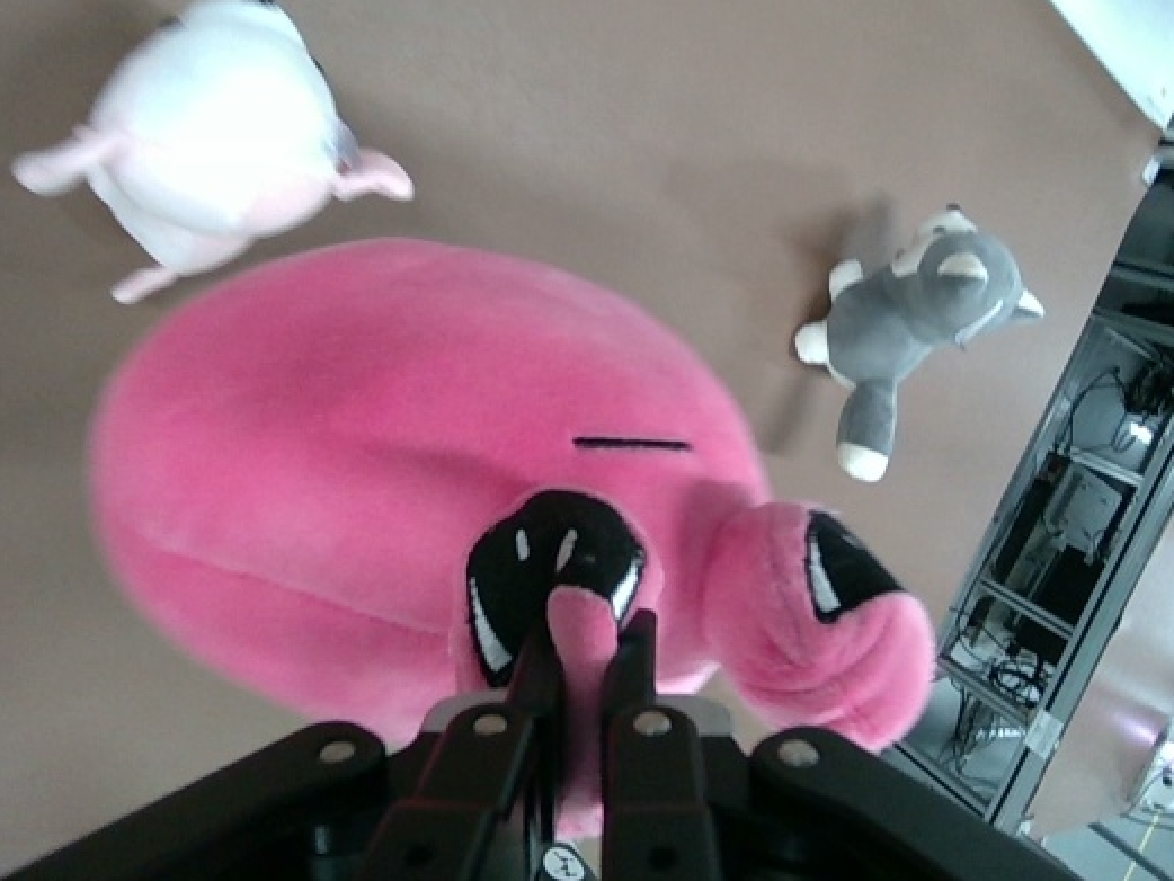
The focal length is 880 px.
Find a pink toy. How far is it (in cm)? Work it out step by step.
Position in the image: (381, 456)
Endpoints: (130, 358), (922, 707)
Apparent size = sqrt((922 - 130)**2 + (707 - 358)**2) = 865 px
True size ~ 19.1 cm
Depth = focal length * true size / apparent size = 880 * 19.1 / 865 = 19.4 cm
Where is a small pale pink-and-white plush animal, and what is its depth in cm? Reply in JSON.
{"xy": [217, 145], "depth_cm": 37.3}
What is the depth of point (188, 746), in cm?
63.2
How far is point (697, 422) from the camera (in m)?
0.21
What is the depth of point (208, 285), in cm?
54.4
